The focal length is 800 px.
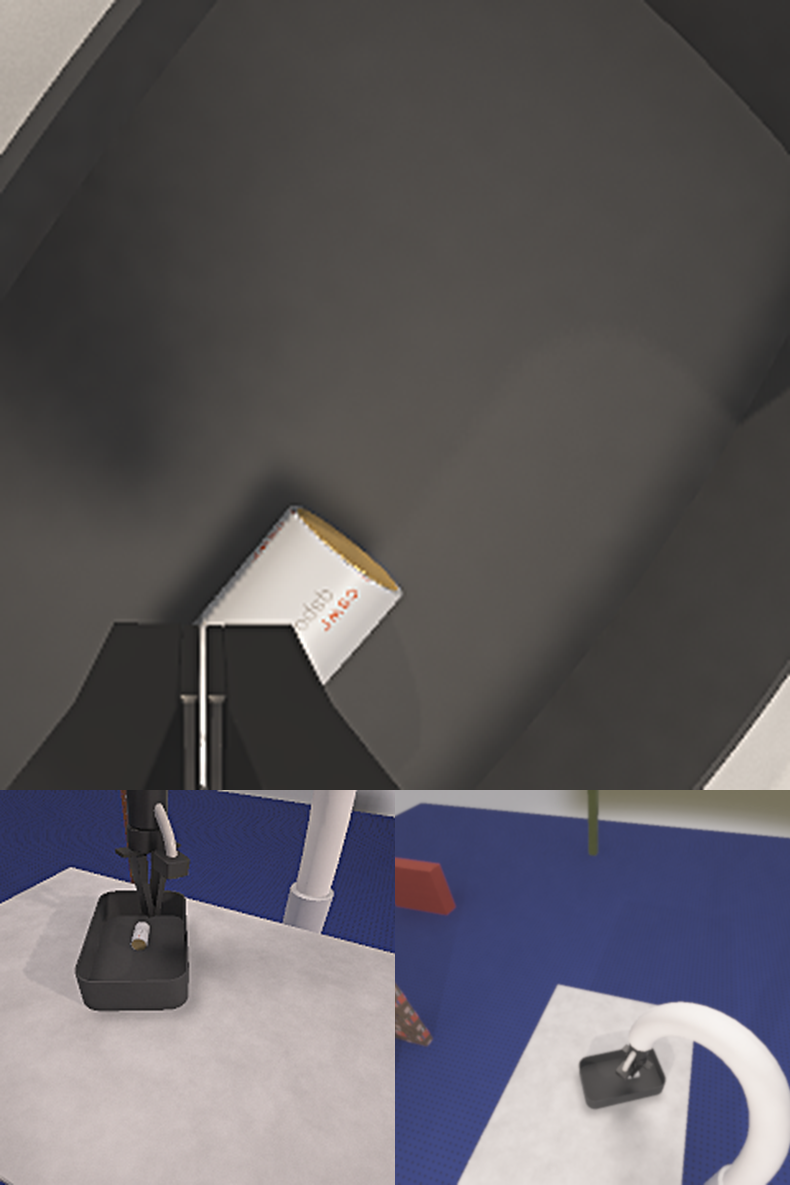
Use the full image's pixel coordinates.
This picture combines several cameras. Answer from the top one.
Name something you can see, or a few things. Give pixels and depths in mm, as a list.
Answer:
- battery (304, 596): 129 mm
- bin (396, 310): 152 mm

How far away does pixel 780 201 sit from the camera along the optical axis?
6.91 inches

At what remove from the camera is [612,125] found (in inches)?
6.28

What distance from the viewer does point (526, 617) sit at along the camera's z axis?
17.1 centimetres

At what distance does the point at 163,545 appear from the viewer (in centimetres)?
14.6

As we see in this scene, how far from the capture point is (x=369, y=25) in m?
0.142

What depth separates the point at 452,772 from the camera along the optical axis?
17.4cm

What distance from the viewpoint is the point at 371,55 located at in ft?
0.469
